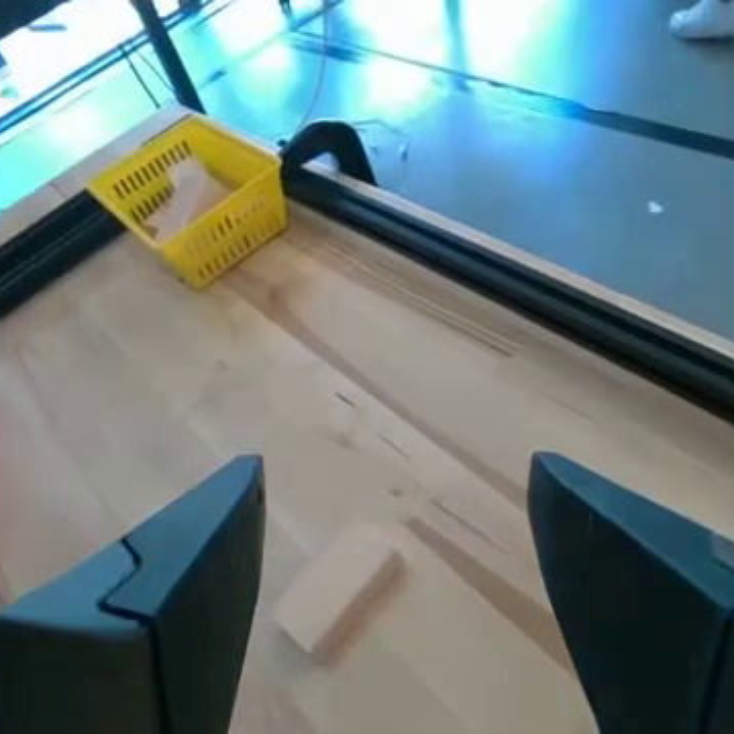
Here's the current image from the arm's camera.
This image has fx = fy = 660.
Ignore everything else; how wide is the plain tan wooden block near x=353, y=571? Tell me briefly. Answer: 33mm or so.
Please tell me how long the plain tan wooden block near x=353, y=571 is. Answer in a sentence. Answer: I'd guess 60mm.
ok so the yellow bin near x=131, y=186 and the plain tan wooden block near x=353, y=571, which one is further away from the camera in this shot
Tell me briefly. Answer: The yellow bin, I'd say.
